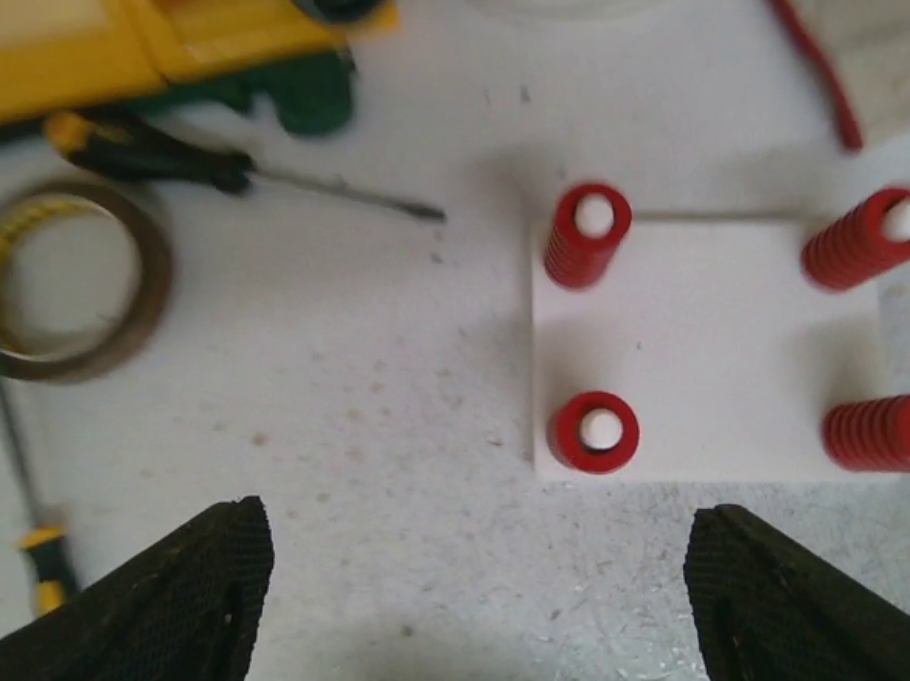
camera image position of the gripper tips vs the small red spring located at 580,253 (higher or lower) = Lower.
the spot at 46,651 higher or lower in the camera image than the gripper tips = Lower.
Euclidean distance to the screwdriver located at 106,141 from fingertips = 29.2 cm.
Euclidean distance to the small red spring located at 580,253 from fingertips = 15.7 cm.
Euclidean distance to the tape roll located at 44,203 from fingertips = 30.8 cm.
